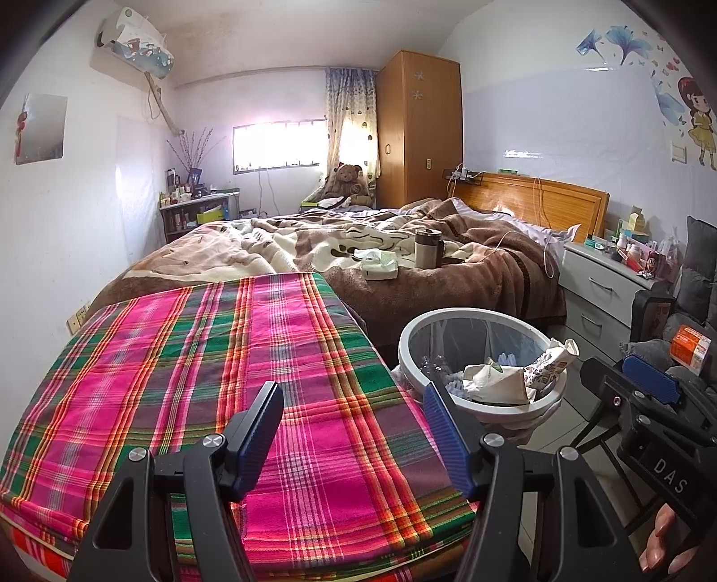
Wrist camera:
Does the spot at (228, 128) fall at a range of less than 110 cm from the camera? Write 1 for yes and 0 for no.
0
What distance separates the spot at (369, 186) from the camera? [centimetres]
Depth: 262 cm.
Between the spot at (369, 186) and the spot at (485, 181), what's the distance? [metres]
It comes to 1.31 m.
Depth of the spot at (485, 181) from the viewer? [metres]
About 1.65 m.
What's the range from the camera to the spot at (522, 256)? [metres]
I'd estimate 0.87 m.
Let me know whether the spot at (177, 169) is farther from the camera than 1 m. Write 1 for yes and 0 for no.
1
